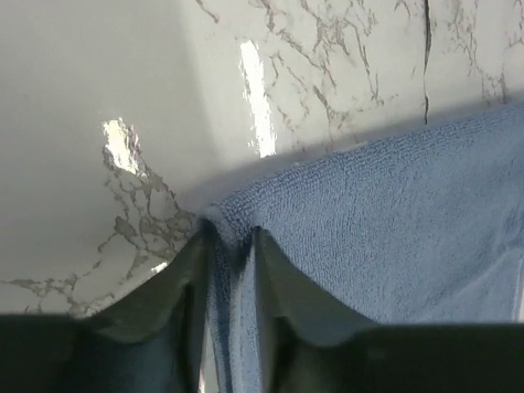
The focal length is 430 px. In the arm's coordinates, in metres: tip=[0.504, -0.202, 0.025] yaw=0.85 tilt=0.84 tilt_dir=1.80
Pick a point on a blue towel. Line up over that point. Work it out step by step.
Blue towel: at (410, 225)
Spot straight below the gripper: (229, 238)
Error right in the image: about 0.109 m
Error up in the image: about -0.017 m (measured in the arm's xy plane; from this camera angle, the point appears above the landing spot)
Image right, in the arm's axes = (cos(yaw), sin(yaw)) = (cos(0.85), sin(0.85)) = (0.660, 0.751)
Image up, in the arm's axes = (-sin(yaw), cos(yaw)) = (-0.751, 0.660)
Move = error right * image right + error up * image up = 0.109 * (0.660, 0.751) + (-0.017) * (-0.751, 0.660) = (0.085, 0.071) m
Target = tip + move = (0.504, -0.202) + (0.085, 0.071) = (0.589, -0.131) m
Length of the move = sqrt(0.085^2 + 0.071^2) = 0.111 m
Lined up before moving (within 0.02 m)? 0.111 >= 0.02, so no
